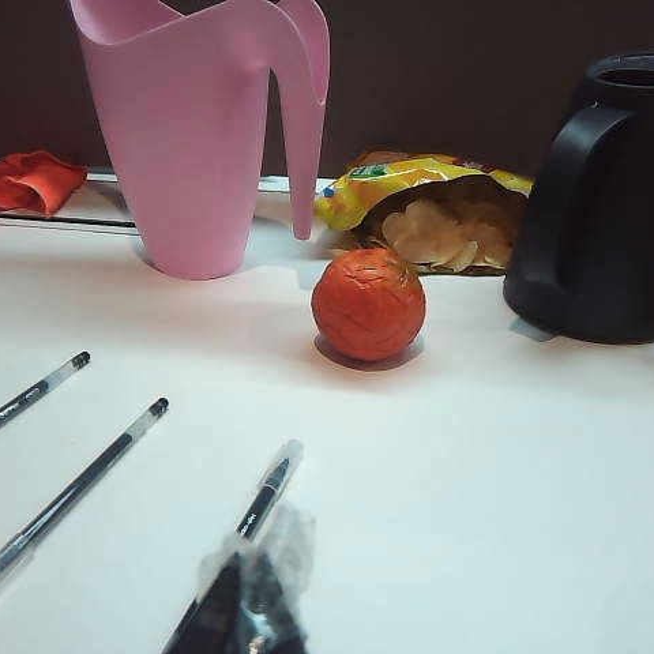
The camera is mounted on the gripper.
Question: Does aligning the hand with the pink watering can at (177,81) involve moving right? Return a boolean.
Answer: False

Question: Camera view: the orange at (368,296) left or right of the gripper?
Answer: right

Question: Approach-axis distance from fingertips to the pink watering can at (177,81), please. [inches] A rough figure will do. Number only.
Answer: 15

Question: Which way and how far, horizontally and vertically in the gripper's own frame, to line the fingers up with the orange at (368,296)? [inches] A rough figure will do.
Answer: right by 2 and down by 4

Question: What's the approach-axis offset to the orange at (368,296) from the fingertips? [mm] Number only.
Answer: 269

